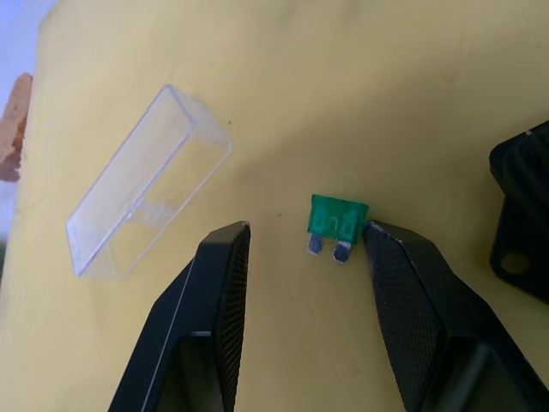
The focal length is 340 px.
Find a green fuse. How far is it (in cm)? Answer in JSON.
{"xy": [338, 219], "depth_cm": 10.1}
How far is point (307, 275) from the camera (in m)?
0.106
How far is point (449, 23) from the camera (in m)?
0.102
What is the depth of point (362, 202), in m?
0.103
